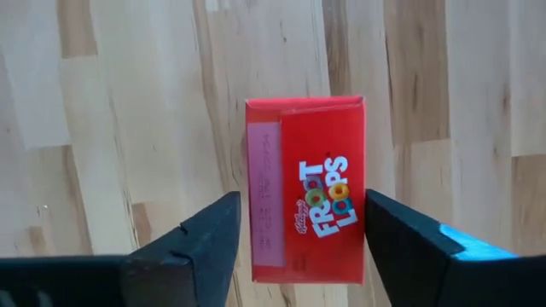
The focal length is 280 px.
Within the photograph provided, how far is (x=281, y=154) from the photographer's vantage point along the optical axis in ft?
0.32

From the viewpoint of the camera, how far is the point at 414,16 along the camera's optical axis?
202 millimetres

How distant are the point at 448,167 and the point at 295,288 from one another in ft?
0.52

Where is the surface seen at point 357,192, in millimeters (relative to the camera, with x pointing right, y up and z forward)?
(28, -14, 98)

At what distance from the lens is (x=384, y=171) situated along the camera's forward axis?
0.713 ft

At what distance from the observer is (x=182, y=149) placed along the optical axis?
8.95 inches

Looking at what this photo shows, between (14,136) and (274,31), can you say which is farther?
(14,136)

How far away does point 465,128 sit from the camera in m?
0.21

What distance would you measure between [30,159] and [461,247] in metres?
0.31

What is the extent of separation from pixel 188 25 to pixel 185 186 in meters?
0.13

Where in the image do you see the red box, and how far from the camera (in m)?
(304,188), 0.099 m

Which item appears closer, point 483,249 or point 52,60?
point 483,249

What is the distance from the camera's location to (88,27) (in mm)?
221

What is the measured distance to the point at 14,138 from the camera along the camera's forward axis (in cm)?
23.7

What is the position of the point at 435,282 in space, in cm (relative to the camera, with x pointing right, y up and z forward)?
(3.6, -3.0, 6.3)

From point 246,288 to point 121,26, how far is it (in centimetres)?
24.0

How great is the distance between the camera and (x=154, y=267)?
4.5 centimetres

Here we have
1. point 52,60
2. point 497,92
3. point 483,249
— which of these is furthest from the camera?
point 52,60
